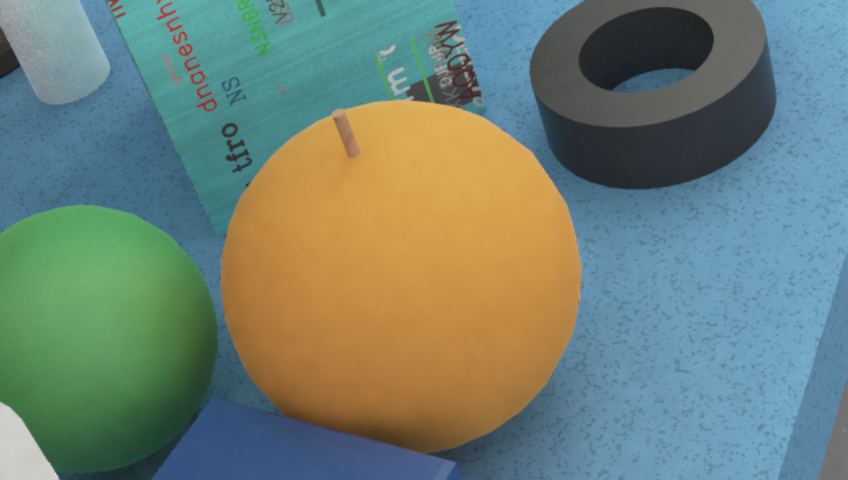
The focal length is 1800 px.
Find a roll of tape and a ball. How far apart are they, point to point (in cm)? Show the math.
Roll of tape: pixel (661, 120), depth: about 40.0 cm
Ball: pixel (101, 335), depth: about 35.6 cm
Offset in the image plane: about 12.5 cm
Depth offset = 40.0 - 35.6 = 4.4 cm
Total distance = sqrt(offset in the image plane^2 + depth offset^2) = sqrt(12.5^2 + 4.4^2) = 13.3 cm
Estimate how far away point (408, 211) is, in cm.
33.1
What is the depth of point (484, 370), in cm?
33.5
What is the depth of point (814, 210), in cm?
39.4
